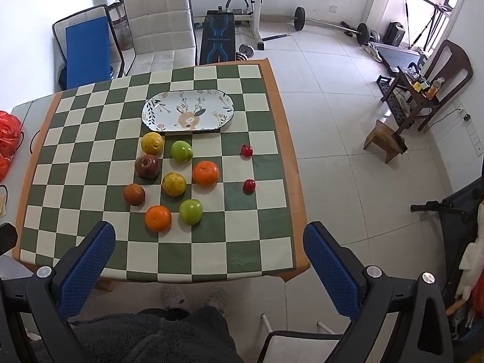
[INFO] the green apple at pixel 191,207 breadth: 52 mm.
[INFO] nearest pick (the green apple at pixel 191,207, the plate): The green apple.
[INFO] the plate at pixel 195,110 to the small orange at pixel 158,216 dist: 334 mm.
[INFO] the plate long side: 273 mm.
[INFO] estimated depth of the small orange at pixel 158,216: 481 mm.
